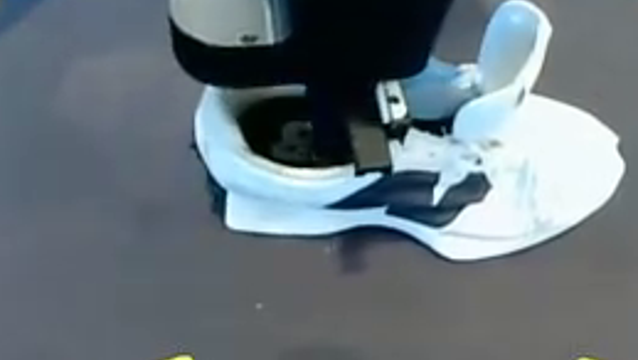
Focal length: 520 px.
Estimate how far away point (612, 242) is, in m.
0.376
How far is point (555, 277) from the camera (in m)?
0.361
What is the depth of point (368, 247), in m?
0.356
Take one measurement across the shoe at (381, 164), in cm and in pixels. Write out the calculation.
Real size ~ 25.8 cm
Edge pixels: (222, 211), (575, 108)
Apparent size = sqrt((575 - 222)**2 + (211 - 108)**2) = 368 px
